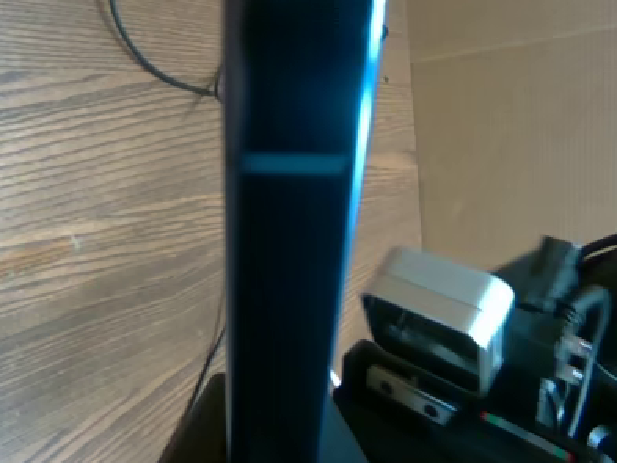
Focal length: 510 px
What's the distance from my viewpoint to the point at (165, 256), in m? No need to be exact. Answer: 0.48 m.
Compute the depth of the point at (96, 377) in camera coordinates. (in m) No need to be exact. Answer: 0.42 m.
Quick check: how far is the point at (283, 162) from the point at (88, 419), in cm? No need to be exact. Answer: 44 cm.
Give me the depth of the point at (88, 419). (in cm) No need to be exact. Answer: 41 cm.
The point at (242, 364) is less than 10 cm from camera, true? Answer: Yes.
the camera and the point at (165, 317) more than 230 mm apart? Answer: Yes.
